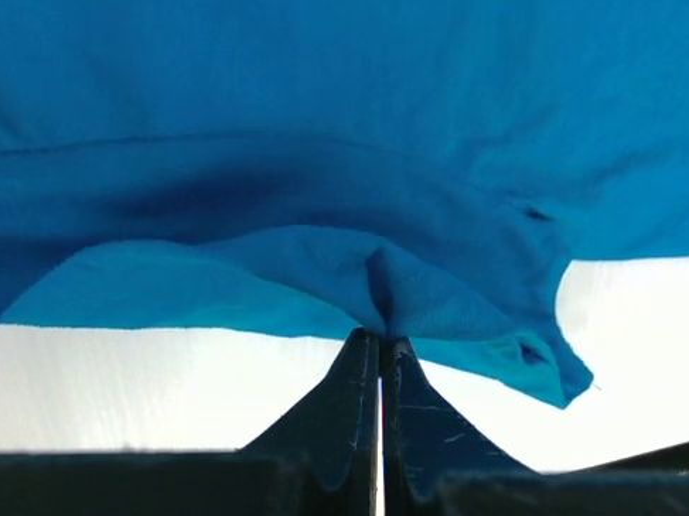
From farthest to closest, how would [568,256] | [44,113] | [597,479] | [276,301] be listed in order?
[568,256] → [276,301] → [44,113] → [597,479]

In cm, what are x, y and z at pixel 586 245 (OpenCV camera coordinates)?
(9.3, -0.5, 23.0)

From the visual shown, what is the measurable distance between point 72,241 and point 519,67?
146 millimetres

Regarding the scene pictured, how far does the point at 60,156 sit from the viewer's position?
170 millimetres

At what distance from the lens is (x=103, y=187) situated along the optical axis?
0.578 ft

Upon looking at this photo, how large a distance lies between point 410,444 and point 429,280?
89mm

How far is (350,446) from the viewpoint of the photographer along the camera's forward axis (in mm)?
80

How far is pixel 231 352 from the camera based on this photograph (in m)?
0.210

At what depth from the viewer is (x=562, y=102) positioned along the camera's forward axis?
202mm

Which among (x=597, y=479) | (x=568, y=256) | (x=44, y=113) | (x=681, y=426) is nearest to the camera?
(x=597, y=479)

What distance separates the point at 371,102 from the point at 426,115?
0.019 metres

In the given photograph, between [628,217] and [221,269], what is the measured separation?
0.158m

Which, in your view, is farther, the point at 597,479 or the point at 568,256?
the point at 568,256

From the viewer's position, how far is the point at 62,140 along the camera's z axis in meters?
0.169

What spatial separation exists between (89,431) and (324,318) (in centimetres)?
8.9

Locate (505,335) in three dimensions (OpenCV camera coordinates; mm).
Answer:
(51, 25, 190)

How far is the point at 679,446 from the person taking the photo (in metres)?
0.299

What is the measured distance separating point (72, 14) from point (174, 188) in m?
0.051

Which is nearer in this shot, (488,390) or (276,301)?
(276,301)

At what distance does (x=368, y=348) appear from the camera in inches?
5.12

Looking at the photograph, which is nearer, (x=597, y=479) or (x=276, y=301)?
(x=597, y=479)

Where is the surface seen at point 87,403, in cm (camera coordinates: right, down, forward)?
(-8.4, 4.8, 20.4)

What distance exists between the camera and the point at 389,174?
7.73 inches
